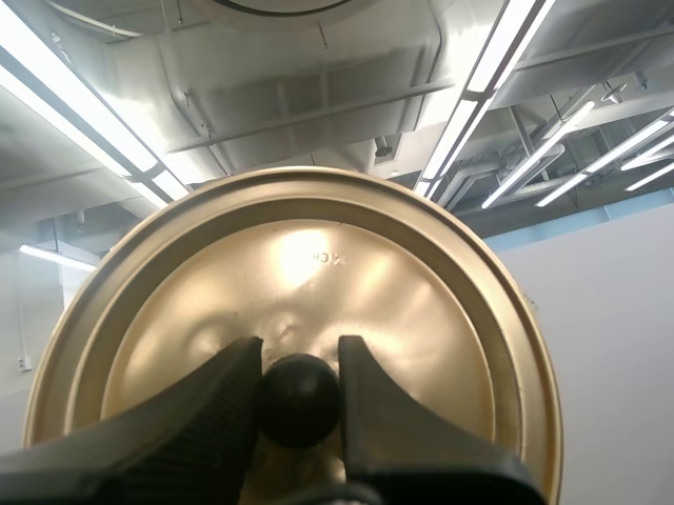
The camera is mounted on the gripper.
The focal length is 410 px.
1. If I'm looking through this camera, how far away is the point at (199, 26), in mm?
1946 mm.
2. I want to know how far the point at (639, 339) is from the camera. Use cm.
63.1 cm.
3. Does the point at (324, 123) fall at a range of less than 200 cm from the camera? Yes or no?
No.
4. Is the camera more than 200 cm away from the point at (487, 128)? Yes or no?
Yes.
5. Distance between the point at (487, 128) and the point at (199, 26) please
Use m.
3.529 m.
